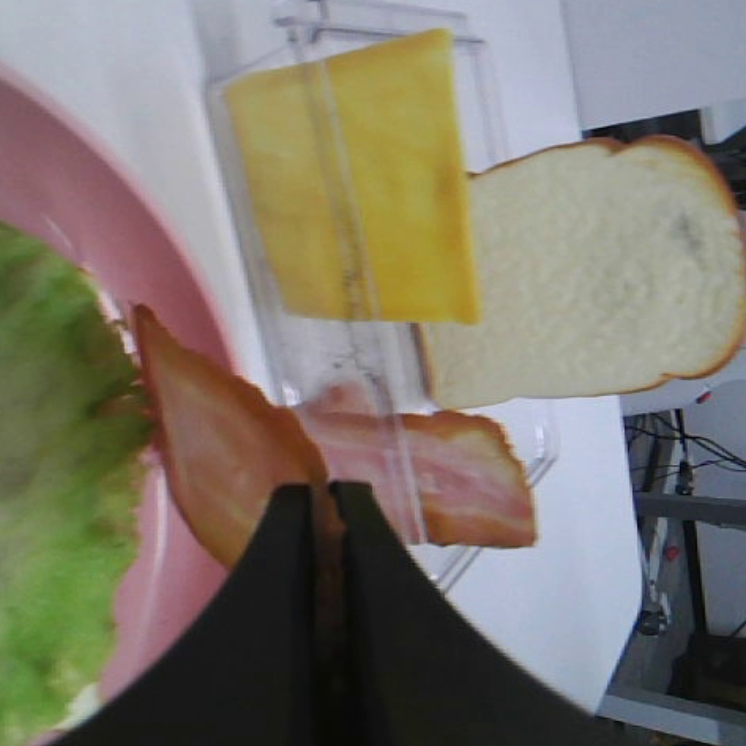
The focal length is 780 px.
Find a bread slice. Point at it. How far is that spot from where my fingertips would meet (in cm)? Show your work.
Where the fingertips would meet: pixel (313, 539), depth ≈ 12.1 cm
Bread slice: pixel (612, 265), depth ≈ 30.5 cm
Forward = object depth − fingertip depth = 30.5 − 12.1 = 18.4 cm
Right of the fingertips ≈ 11.7 cm
Down from the fingertips ≈ -5.9 cm
Distance = √(forward² + right² + down²) = √(18.4² + 11.7² + (-5.9)²) = 22.6 cm
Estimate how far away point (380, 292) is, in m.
0.237
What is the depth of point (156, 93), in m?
0.245
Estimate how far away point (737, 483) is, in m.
3.446
